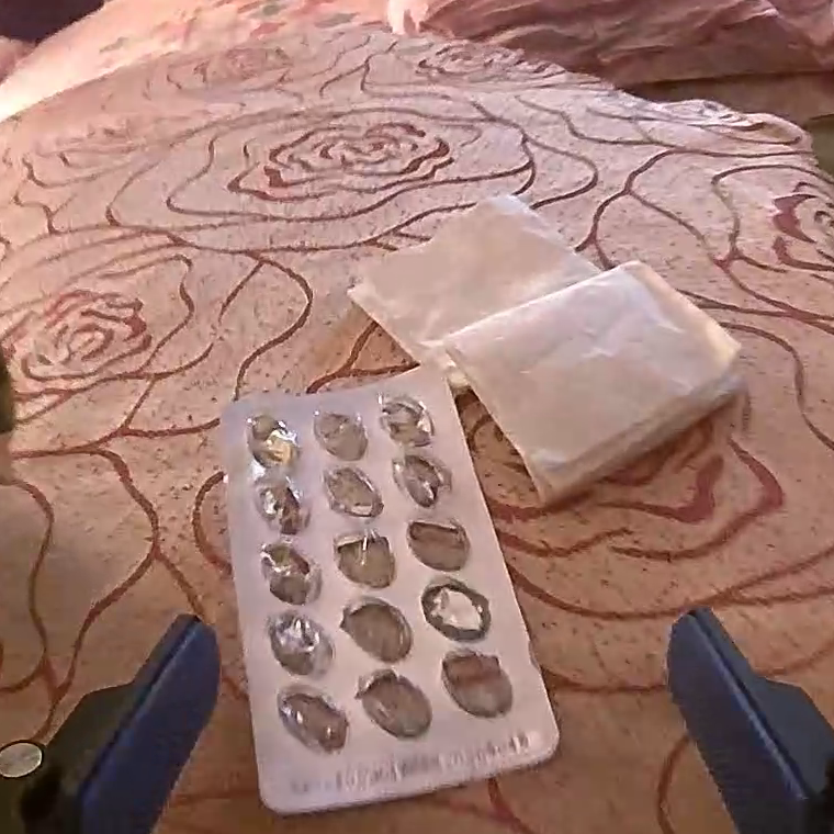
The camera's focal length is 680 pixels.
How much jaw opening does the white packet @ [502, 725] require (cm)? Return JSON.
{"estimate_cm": 5.6}

